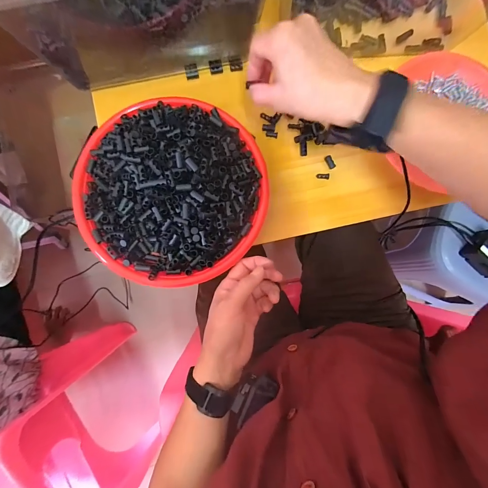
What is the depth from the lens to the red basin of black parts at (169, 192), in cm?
34.1
